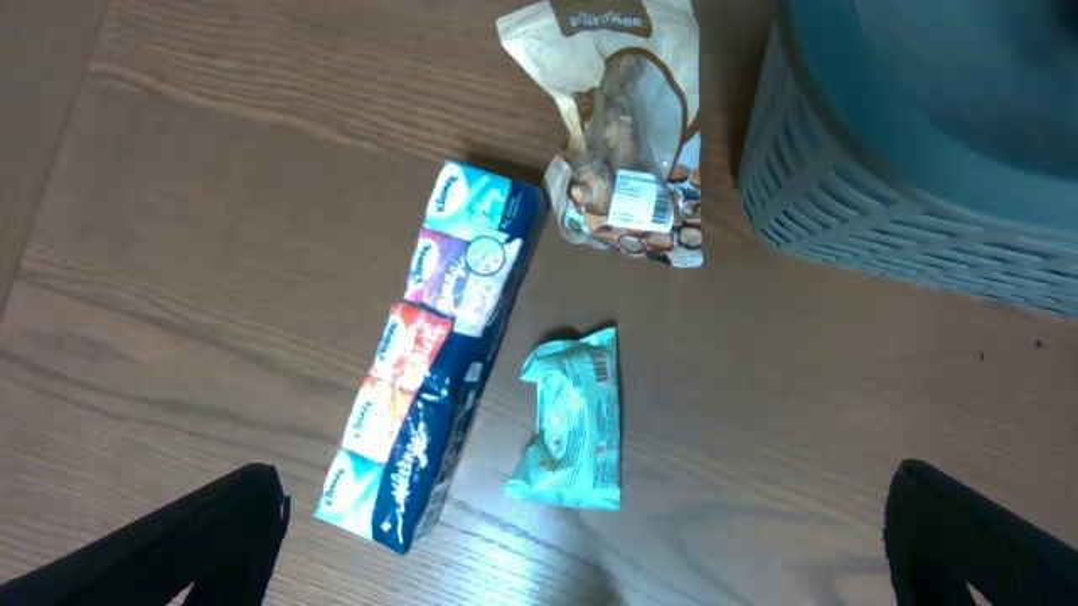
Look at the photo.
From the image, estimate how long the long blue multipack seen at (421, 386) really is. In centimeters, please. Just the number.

26.0

